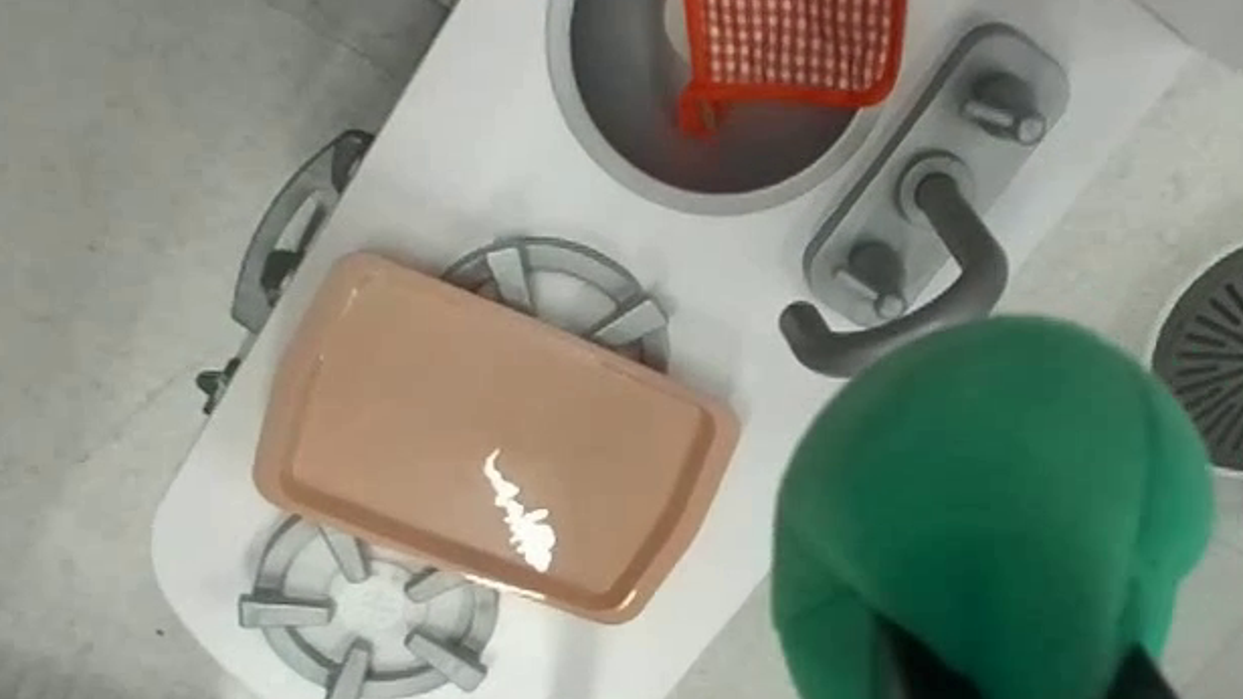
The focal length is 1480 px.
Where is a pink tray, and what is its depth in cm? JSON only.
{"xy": [490, 425], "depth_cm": 73.9}
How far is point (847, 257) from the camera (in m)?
0.719
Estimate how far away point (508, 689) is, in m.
0.850
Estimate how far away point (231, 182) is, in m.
1.136
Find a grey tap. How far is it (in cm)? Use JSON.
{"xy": [942, 229], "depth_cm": 66.0}
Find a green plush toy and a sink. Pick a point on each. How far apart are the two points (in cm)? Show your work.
Green plush toy: at (997, 475), depth: about 14.9 cm
Sink: at (621, 37), depth: about 69.1 cm
Gap in the image plane: about 24.4 cm
Depth gap = 69.1 - 14.9 = 54.2 cm
Total distance = sqrt(gap in the image plane^2 + depth gap^2) = sqrt(24.4^2 + 54.2^2) = 59.4 cm
